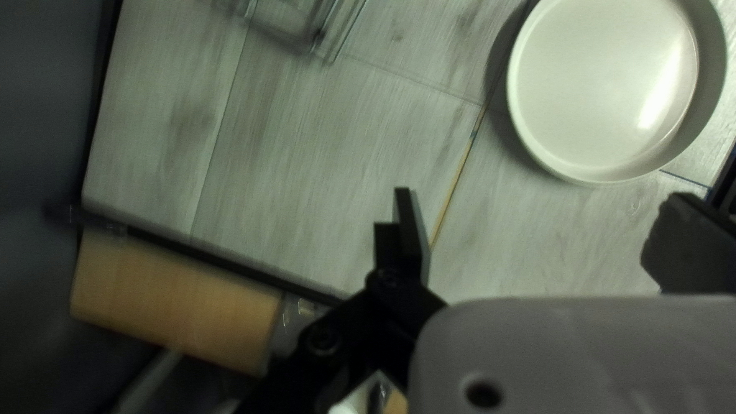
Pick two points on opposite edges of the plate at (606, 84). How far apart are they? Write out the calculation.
Actual size ≈ 26.3 cm
Opposite edges: (505, 93), (721, 93)
Apparent size = 721 - 505 = 216 px
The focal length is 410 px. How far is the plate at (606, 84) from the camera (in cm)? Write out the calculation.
Depth = focal length × actual size / apparent size = 410 × 26.3 / 216 = 49.9 cm
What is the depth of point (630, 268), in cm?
55.7
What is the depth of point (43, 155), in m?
0.501
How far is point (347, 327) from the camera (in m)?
0.099
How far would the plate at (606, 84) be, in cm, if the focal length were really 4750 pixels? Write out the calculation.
Depth = focal length × actual size / apparent size = 4750 × 26.3 / 216 = 578.4 cm
